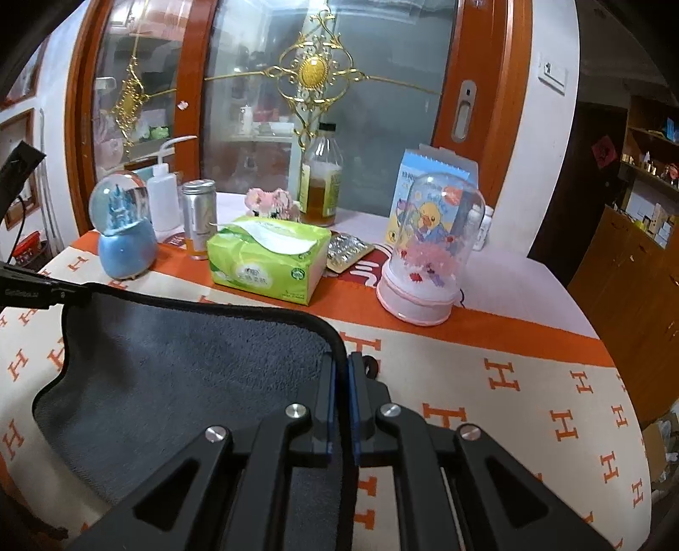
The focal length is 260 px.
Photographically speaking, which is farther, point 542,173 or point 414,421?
point 542,173

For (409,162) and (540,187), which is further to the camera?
(540,187)

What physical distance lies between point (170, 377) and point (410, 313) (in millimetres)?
264

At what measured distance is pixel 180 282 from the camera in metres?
0.31

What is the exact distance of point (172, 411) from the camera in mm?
156

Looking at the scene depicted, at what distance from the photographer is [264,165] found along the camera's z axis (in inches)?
24.33

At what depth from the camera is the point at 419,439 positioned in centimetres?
6.2

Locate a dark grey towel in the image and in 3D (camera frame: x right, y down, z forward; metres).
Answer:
(178,373), at (-0.138, 0.070, 0.182)

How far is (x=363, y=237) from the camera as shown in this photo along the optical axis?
48.6cm

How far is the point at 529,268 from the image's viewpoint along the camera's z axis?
52.4 cm

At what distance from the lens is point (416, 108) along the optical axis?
47.1cm

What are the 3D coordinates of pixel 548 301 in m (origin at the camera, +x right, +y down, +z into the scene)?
(0.435, 0.022, 0.413)

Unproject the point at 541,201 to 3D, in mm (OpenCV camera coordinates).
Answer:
(526, -236, 498)

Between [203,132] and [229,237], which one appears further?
[203,132]

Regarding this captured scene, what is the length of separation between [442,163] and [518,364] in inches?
12.27

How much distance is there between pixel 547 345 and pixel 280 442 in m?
0.42

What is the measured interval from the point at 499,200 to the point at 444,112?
0.25m

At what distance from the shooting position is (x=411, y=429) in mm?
66
